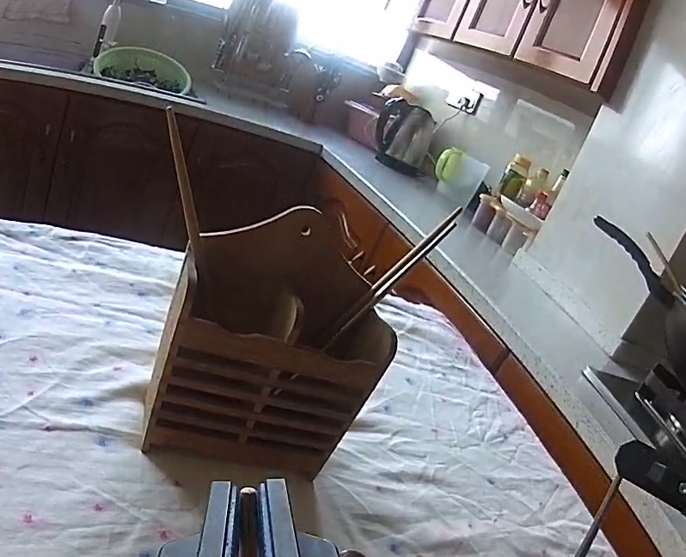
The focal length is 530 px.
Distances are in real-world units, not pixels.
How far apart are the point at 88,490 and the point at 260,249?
198mm

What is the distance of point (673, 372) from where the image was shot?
764 millimetres

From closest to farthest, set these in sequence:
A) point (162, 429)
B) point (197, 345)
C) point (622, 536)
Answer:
point (197, 345) → point (162, 429) → point (622, 536)

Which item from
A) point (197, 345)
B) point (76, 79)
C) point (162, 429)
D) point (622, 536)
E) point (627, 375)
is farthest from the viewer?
point (76, 79)

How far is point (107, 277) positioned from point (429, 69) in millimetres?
1920

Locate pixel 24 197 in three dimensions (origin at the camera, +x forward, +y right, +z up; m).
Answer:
(1.246, -0.845, 0.250)

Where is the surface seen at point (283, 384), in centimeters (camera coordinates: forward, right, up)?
(34.3, -3.9, -7.0)

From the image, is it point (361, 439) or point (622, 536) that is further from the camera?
point (622, 536)

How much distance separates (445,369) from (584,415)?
0.21 meters

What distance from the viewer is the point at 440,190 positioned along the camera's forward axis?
5.028ft

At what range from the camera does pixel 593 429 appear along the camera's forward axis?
2.066 ft

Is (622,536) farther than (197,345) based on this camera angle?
Yes

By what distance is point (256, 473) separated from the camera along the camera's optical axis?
0.37m

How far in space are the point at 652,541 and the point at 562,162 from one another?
1.15 meters

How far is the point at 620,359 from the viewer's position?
944 millimetres

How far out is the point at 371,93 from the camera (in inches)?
78.89

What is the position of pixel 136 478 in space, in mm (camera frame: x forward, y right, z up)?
(316, -136, -132)

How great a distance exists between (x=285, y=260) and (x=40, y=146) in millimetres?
1163

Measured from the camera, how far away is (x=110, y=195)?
53.13 inches

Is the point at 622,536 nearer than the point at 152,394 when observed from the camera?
No

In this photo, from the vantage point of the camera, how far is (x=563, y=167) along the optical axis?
1.42m

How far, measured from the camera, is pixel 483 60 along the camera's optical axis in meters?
1.60

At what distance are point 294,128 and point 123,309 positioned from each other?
1218 millimetres
